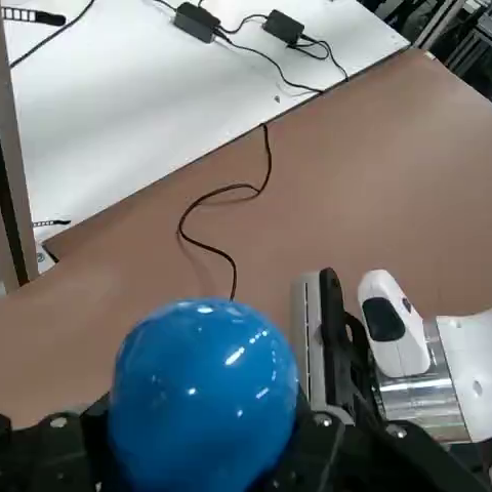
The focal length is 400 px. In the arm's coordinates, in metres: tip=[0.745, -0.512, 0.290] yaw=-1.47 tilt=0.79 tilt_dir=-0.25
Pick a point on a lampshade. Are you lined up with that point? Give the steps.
Lampshade: at (202, 394)
Where the gripper would land if it went straight down: (215, 380)
Offset right in the picture ≈ -0.017 m
Offset up in the picture ≈ -0.019 m
Picture right, in the arm's axes = (cos(yaw), sin(yaw)) = (cos(-1.47), sin(-1.47)) = (0.101, -0.995)
Picture up, in the arm's axes = (-sin(yaw), cos(yaw)) = (0.995, 0.101)
Move = offset right × picture right + offset up × picture up = -0.017 × (0.101, -0.995) + (-0.019) × (0.995, 0.101) = (-0.021, 0.015) m
New position = tip + move = (0.745, -0.512) + (-0.021, 0.015) = (0.724, -0.497) m
Distance to move = √((-0.021)² + 0.015²) = 0.026 m
Lined up (within 0.02 m)? 0.026 ≥ 0.02, so no
